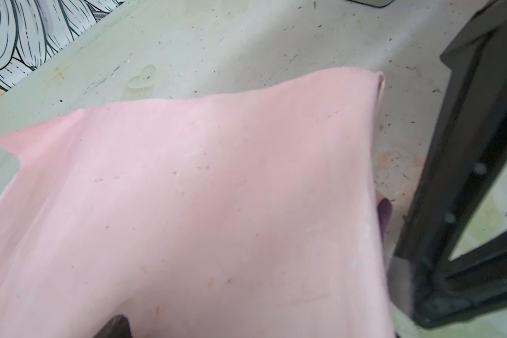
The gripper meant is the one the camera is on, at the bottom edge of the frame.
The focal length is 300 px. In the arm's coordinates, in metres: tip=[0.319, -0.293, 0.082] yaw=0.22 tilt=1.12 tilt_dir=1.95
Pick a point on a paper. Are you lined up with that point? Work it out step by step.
Paper: at (190, 215)
Spot straight below the gripper: (244, 336)
Offset right in the image ≈ -0.019 m
Offset up in the image ≈ 0.038 m
Image right, in the arm's axes = (cos(yaw), sin(yaw)) = (cos(0.22), sin(0.22)) = (0.976, 0.218)
Image up, in the arm's axes = (-sin(yaw), cos(yaw)) = (-0.218, 0.976)
Move = offset right * image right + offset up * image up = -0.019 * (0.976, 0.218) + 0.038 * (-0.218, 0.976) = (-0.027, 0.033) m
Target = tip + move = (0.319, -0.293) + (-0.027, 0.033) = (0.292, -0.260) m
Distance to move = sqrt((-0.027)^2 + 0.033^2) = 0.043 m
Lined up (within 0.02 m)? 0.043 >= 0.02, so no
